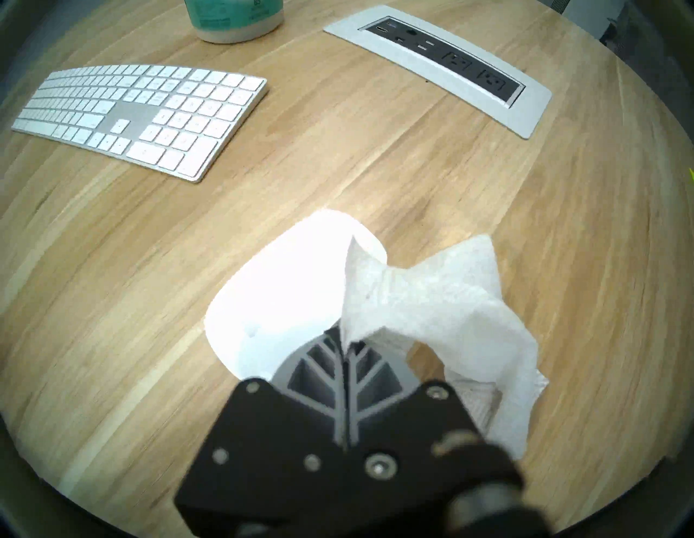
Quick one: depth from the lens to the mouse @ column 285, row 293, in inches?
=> 5.7
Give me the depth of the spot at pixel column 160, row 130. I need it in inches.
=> 7.5
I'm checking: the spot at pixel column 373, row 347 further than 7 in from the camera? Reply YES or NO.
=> NO
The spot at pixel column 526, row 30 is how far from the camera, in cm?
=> 31.4
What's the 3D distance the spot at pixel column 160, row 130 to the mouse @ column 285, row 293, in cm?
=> 17.5
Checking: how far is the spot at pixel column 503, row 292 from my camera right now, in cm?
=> 16.2
